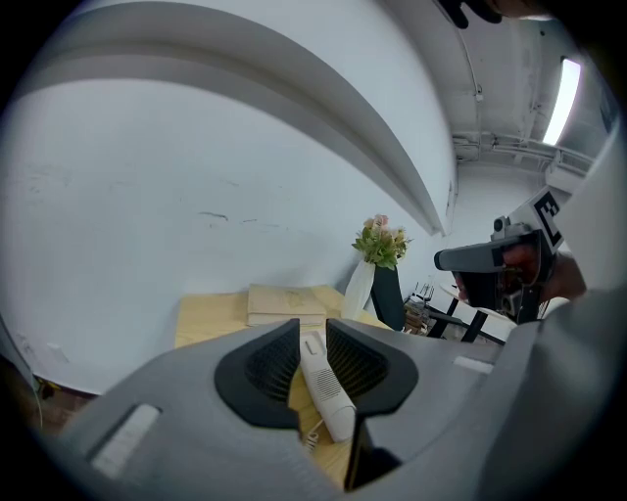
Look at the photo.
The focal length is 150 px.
Check which of the point at (265, 327) and the point at (293, 157) is farther from the camera.
Answer:
point at (293, 157)
I want the one farther from the camera, the point at (328, 147) or the point at (212, 157).
Answer:
point at (328, 147)
Pick the farther one: the point at (200, 229) or the point at (320, 113).
Answer:
point at (320, 113)
